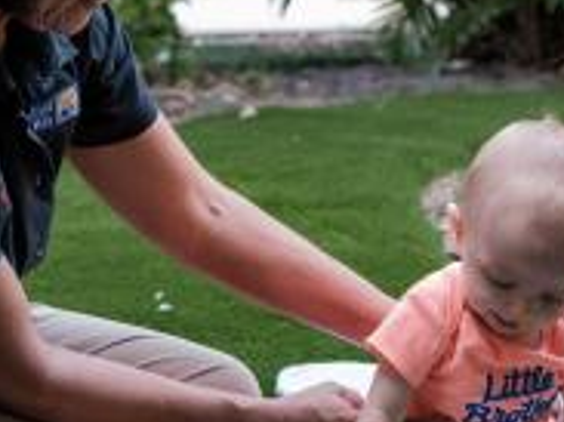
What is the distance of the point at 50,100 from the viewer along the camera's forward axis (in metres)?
2.13

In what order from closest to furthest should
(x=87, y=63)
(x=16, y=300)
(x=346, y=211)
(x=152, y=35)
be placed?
1. (x=16, y=300)
2. (x=87, y=63)
3. (x=346, y=211)
4. (x=152, y=35)

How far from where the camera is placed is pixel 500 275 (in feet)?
6.75

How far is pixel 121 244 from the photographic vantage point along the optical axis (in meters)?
4.37

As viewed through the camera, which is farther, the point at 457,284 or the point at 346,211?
the point at 346,211

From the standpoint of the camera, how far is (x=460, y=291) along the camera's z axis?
2.18 metres

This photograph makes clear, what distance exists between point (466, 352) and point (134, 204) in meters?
0.59

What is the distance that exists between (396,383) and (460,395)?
4.2 inches

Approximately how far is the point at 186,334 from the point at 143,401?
1434 mm

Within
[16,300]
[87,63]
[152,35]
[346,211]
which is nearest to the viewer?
[16,300]

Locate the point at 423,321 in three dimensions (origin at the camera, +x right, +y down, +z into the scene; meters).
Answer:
(0.18, 0.14, 2.15)

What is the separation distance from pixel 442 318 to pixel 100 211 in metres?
2.86

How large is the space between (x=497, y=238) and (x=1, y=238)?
594 millimetres

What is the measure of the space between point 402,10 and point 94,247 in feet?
13.5

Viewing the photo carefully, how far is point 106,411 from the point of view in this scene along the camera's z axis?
2.04 meters

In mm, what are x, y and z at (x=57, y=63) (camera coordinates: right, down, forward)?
(-277, -182, 2144)

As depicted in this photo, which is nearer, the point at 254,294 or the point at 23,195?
the point at 23,195

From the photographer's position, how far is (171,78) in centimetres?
798

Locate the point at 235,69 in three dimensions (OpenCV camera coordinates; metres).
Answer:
(-0.23, -0.70, 8.59)

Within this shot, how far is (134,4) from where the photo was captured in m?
7.66

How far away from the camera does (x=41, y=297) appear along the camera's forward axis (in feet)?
12.6

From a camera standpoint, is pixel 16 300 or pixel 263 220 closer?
pixel 16 300

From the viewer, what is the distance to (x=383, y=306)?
2461 mm
